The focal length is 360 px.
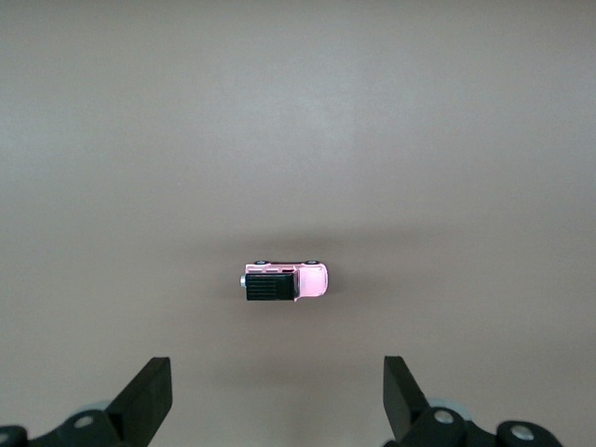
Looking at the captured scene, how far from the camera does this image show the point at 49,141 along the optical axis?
558 millimetres

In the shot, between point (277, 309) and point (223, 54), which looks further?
point (277, 309)

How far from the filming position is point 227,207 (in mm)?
566

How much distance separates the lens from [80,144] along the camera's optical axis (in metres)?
0.56

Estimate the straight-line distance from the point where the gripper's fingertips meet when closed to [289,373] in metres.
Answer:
0.48

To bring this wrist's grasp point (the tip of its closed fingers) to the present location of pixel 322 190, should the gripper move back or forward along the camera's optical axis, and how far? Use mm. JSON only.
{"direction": "forward", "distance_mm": 391}

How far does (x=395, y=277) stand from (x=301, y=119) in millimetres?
284

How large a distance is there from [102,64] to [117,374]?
1.661 ft

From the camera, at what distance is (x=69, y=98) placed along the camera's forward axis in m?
0.55

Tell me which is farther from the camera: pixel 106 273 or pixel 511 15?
pixel 106 273

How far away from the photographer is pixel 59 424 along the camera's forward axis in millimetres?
638

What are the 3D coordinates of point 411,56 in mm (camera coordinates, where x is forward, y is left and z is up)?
(519, -159, 248)

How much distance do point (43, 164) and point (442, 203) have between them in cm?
62.7

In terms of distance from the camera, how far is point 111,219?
0.58m

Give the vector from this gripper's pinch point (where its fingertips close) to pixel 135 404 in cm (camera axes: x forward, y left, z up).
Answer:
(-4.2, 4.6, 0.2)

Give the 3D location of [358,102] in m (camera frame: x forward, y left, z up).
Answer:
(0.532, -0.086, 0.184)

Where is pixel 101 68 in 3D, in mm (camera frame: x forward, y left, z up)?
(538, 299, 239)

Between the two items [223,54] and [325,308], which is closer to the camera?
[223,54]

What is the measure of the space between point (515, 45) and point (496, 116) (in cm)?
10.0

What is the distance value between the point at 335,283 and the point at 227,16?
432mm

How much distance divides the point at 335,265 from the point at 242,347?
20.9cm

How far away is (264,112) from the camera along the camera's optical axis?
0.54 metres

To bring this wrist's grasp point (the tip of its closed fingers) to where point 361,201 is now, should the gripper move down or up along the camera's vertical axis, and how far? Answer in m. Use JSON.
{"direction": "up", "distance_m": 0.102}

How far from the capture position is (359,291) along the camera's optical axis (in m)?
0.58

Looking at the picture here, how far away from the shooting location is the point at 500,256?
0.56 meters
